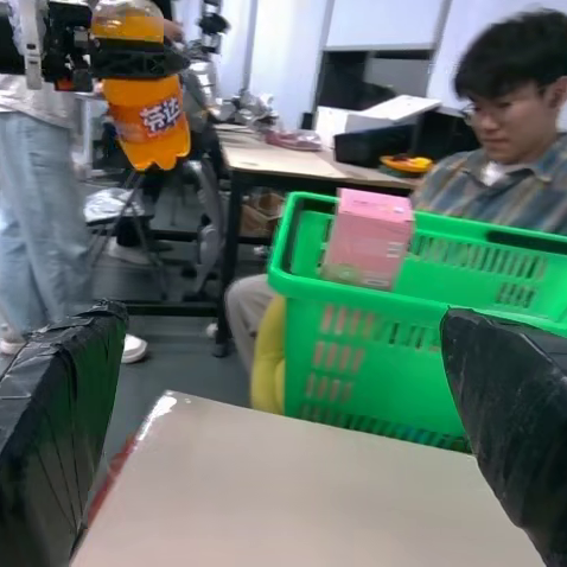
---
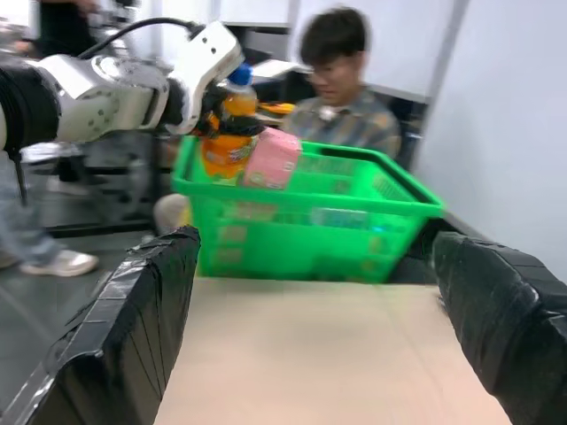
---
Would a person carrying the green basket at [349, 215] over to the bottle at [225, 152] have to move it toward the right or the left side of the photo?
Left
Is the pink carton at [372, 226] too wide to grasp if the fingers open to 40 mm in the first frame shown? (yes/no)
Yes
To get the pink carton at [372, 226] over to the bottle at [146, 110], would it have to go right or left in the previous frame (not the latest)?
Left
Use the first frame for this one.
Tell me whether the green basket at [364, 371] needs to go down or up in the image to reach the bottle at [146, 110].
Up
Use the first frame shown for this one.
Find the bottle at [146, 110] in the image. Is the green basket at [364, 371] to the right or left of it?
Right
